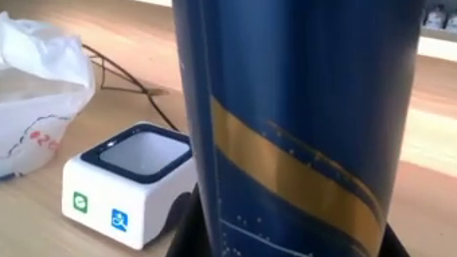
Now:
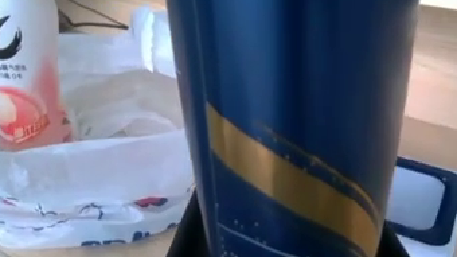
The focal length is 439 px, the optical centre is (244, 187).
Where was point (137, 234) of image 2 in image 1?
out of view
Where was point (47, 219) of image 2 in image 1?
out of view
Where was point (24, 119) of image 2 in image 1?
out of view
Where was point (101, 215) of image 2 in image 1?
out of view
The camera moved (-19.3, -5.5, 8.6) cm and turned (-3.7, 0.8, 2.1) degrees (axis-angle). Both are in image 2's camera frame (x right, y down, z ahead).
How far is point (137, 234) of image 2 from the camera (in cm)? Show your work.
Match in image 1: out of view, so can't triangulate
Estimated depth ≈ 31.3 cm
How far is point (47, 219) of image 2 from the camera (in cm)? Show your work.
Match in image 1: out of view, so can't triangulate
Estimated depth ≈ 28.9 cm
